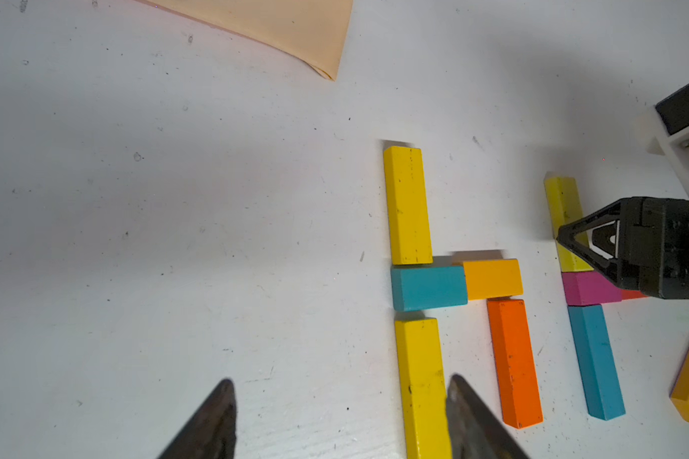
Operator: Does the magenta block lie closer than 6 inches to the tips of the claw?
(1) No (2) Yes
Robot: (1)
